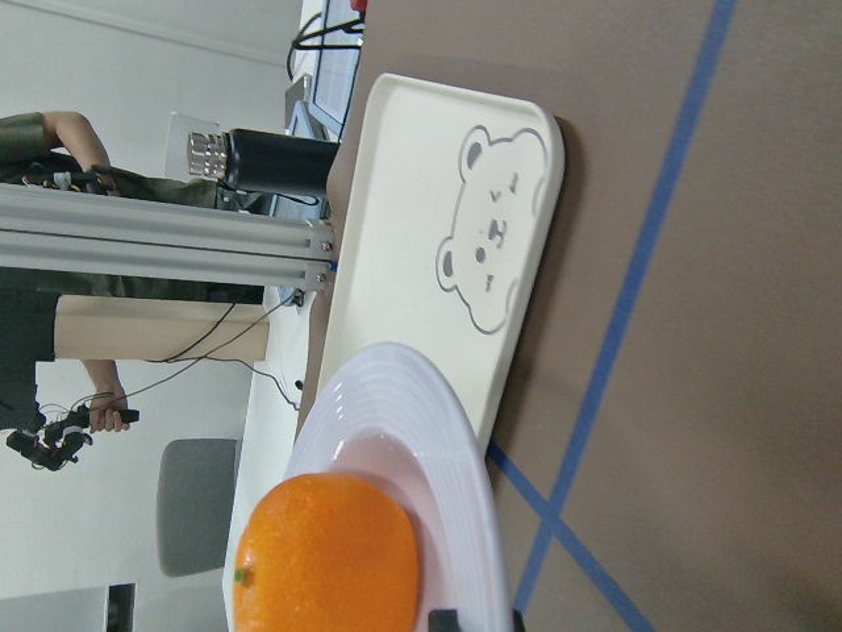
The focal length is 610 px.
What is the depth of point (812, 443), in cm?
19.2
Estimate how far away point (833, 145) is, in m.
0.192
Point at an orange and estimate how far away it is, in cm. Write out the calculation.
Pixel: (329, 549)
Edges: (238, 552), (417, 552)
Span in the image = 417 − 238 = 179 px
Physical span ≈ 5.7 cm
Depth = focal length × physical span / span in the image = 610 × 5.7 / 179 = 19.4 cm
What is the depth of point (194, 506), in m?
2.060
